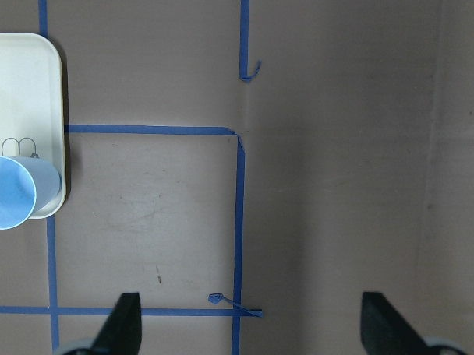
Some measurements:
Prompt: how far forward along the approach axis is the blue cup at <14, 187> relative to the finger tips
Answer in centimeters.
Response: 28 centimeters.

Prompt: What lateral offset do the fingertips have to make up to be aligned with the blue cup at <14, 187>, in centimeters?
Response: Left 27 centimeters.

